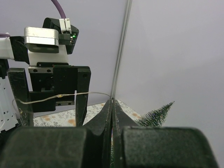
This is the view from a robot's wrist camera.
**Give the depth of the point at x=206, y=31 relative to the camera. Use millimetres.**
Approx. 640 millimetres

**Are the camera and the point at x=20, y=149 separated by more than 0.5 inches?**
Yes

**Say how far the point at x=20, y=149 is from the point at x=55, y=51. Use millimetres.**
Approx. 216 millimetres

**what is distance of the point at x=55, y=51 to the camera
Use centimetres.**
Approx. 22.1 centimetres

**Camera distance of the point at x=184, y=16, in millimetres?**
Approx. 705 millimetres

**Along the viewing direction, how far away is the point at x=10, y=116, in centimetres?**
Approx. 50.0 centimetres

